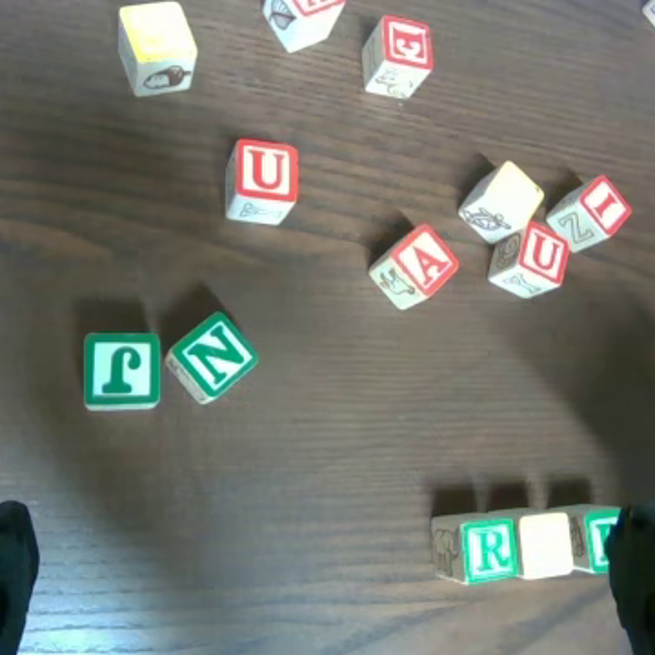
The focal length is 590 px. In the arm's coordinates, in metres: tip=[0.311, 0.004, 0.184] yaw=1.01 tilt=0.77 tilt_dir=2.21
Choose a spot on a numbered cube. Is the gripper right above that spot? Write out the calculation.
Numbered cube: pixel (120, 355)
Going straight down, the gripper lands at: (177, 497)
Error right in the image ≈ -0.030 m
Error up in the image ≈ 0.058 m
Image right, in the arm's axes = (cos(yaw), sin(yaw)) = (cos(1.01), sin(1.01)) = (0.532, 0.847)
Image up, in the arm's axes = (-sin(yaw), cos(yaw)) = (-0.847, 0.532)
Move = error right * image right + error up * image up = -0.030 * (0.532, 0.847) + 0.058 * (-0.847, 0.532) = (-0.065, 0.005) m
Target = tip + move = (0.311, 0.004) + (-0.065, 0.005) = (0.246, 0.009) m
Distance to move = sqrt((-0.065)^2 + 0.005^2) = 0.065 m
Lined up (within 0.02 m)? 0.065 >= 0.02, so no
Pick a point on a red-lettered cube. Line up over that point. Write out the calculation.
Red-lettered cube: pixel (262, 175)
Going straight down, the gripper lands at: (177, 497)
Error right in the image ≈ 0.026 m
Error up in the image ≈ 0.150 m
Image right, in the arm's axes = (cos(yaw), sin(yaw)) = (cos(1.01), sin(1.01)) = (0.532, 0.847)
Image up, in the arm's axes = (-sin(yaw), cos(yaw)) = (-0.847, 0.532)
Move = error right * image right + error up * image up = 0.026 * (0.532, 0.847) + 0.150 * (-0.847, 0.532) = (-0.113, 0.102) m
Target = tip + move = (0.311, 0.004) + (-0.113, 0.102) = (0.198, 0.106) m
Distance to move = sqrt((-0.113)^2 + 0.102^2) = 0.152 m
Lined up already (within 0.02 m)? 0.152 >= 0.02, so no
